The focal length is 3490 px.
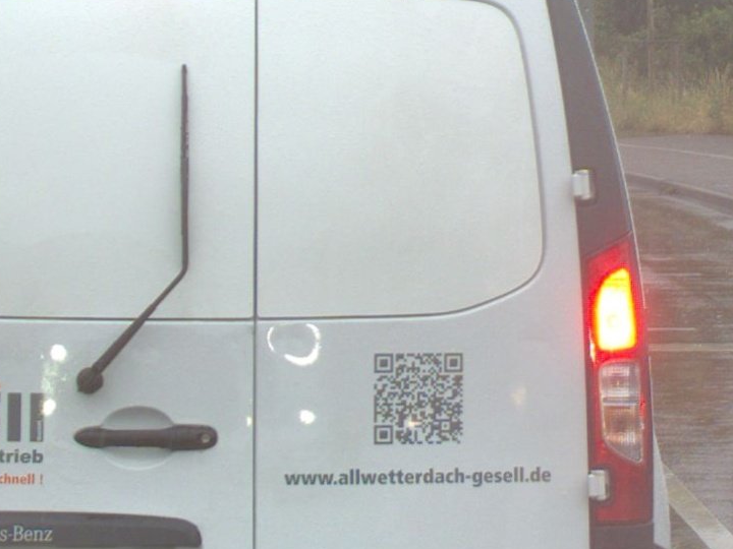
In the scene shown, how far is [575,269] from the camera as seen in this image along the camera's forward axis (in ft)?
19.2

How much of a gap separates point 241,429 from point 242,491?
104 mm

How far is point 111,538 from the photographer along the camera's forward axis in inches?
228

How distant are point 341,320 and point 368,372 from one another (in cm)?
10

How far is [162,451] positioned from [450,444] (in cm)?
49

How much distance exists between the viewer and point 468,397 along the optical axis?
19.0 ft

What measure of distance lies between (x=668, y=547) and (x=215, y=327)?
853 millimetres

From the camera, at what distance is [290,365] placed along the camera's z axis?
5.77 metres

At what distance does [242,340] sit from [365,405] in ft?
0.78

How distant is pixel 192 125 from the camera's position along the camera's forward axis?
578cm

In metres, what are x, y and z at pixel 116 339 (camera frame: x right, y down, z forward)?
(-0.41, 0.11, 5.78)

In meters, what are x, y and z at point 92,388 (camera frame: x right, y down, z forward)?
(-0.45, 0.19, 5.78)

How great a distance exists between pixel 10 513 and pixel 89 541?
14cm

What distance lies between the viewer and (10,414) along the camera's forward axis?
5788 millimetres

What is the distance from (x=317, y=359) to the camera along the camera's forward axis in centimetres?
580

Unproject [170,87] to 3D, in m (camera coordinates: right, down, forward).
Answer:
(-0.32, -0.31, 5.79)

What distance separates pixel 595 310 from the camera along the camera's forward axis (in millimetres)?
5853

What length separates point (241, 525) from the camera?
19.0 ft
